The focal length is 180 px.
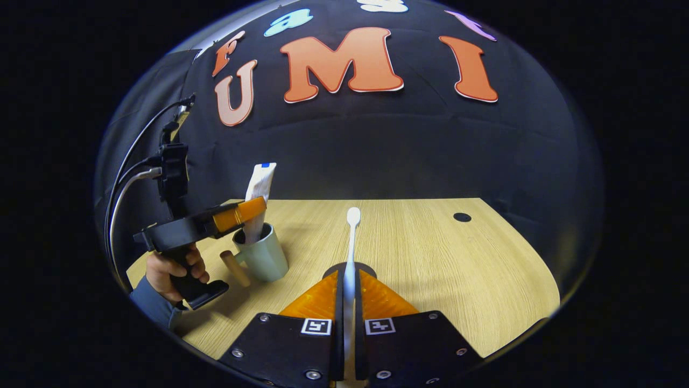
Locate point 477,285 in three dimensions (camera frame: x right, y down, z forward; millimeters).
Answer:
(216, 163, 185)

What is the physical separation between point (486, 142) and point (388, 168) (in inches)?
13.62

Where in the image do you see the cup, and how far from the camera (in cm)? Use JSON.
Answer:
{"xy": [264, 255], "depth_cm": 23.6}

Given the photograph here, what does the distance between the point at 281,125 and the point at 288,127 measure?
0.03 meters

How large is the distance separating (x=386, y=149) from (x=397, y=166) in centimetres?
6.9

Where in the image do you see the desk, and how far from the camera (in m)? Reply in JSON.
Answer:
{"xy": [430, 258], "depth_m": 0.282}

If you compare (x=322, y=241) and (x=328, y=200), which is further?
(x=328, y=200)

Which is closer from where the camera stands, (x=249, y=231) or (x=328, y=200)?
(x=249, y=231)

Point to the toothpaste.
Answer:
(261, 181)

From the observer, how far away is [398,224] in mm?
419

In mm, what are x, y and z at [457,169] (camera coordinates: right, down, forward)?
(348, -102, 451)

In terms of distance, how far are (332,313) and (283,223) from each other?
1.453 ft

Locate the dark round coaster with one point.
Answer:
[333,268]

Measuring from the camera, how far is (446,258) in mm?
271

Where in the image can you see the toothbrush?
[352,237]

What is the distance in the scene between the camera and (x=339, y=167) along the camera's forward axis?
1.794 ft

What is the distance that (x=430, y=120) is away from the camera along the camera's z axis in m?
0.40

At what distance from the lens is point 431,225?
1.279 feet

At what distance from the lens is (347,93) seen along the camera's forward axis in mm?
408

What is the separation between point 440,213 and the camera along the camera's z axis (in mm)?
439

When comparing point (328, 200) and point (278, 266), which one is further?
point (328, 200)

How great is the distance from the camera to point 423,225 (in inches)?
15.61
